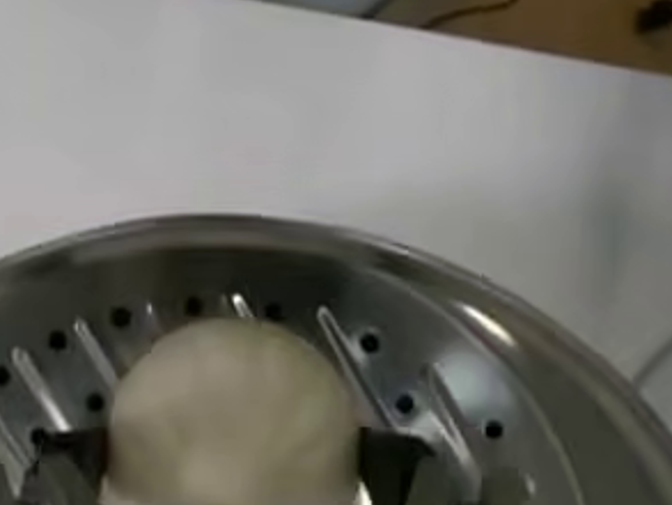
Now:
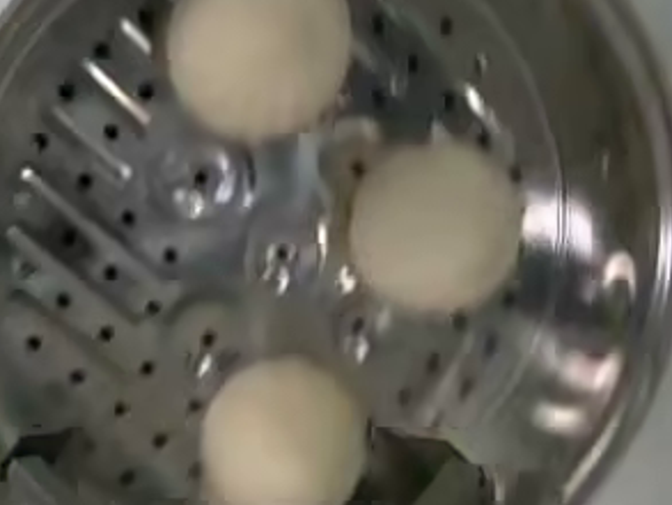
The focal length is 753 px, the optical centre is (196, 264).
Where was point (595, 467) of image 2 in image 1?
out of view
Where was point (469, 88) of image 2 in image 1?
out of view
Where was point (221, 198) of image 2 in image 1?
out of view
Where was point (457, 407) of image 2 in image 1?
out of view
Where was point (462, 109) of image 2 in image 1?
out of view
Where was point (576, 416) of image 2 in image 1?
out of view
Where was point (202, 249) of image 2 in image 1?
out of view
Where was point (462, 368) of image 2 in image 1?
out of view
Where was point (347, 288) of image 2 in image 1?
out of view
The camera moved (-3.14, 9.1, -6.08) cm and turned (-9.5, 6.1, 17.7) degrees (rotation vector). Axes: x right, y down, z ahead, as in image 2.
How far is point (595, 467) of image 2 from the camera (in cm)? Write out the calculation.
Match in image 1: out of view, so can't triangulate
Depth ≈ 30.9 cm
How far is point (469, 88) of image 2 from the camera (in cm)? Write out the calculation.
Match in image 1: out of view, so can't triangulate
Depth ≈ 34.5 cm
